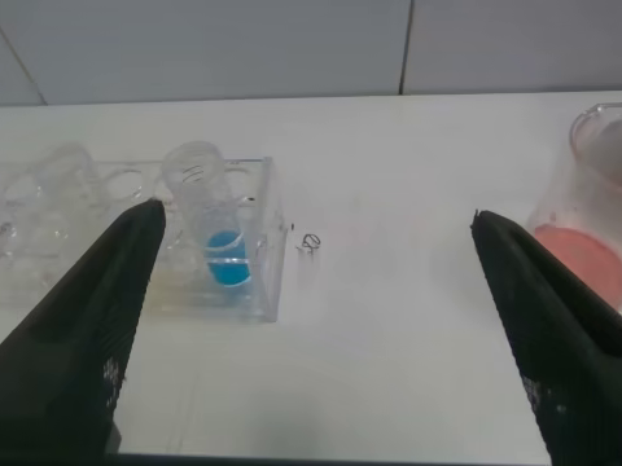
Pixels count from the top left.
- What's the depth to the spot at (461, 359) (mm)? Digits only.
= 260
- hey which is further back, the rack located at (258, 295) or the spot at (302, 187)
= spot at (302, 187)
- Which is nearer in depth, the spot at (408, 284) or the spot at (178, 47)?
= spot at (408, 284)
